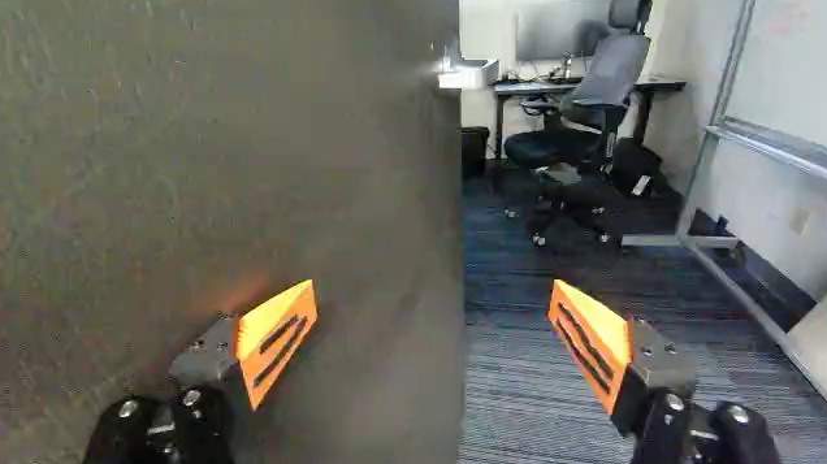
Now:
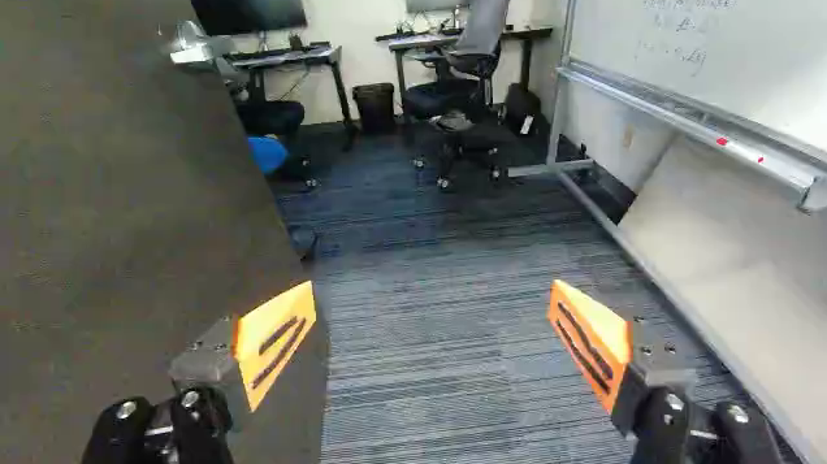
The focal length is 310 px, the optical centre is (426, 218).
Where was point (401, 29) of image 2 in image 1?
[506, 76]
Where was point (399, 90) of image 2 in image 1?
[495, 135]
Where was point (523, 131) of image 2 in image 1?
[635, 192]
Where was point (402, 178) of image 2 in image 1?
[486, 229]
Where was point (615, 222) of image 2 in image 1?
[784, 329]
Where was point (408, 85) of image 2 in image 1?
[507, 131]
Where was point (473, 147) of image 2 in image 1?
[575, 204]
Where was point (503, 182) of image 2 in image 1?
[614, 249]
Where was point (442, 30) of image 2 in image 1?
[551, 79]
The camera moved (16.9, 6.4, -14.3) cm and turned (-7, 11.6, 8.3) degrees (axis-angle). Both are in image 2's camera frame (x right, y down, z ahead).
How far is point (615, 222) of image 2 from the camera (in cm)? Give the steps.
Match in image 1: (784, 329)
Lens distortion: too large to triangulate
Depth: about 156.6 cm
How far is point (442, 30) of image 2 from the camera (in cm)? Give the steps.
Match in image 1: (551, 79)
Lens distortion: small
With the camera's turn undone = (551, 79) rotated by (7, -11.6, -8.3) degrees = (465, 27)
Shift in x = 465 - 442 = 23 px
Pixels from centre = 465 - 426 = 39 px
Depth = (focal length * move right - pixels from centre * move ahead) / shift = (310 * 16.9 - 39 * (-14.3)) / 23 = (5239 - (-557.7)) / 23 = 5796.7 / 23 = 252.0 cm
